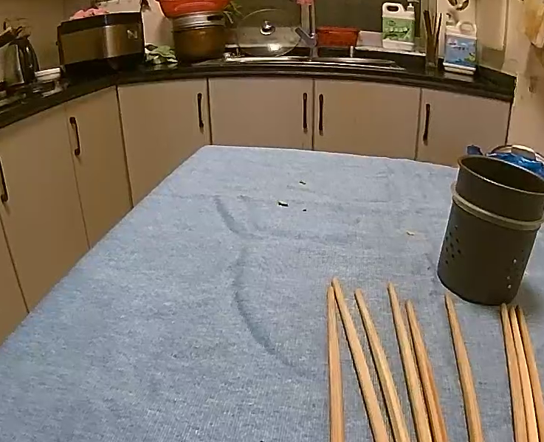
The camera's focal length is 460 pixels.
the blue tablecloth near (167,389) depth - 236 millimeters
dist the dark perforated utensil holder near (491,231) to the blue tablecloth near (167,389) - 249 millimeters
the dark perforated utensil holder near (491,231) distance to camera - 307 millimeters
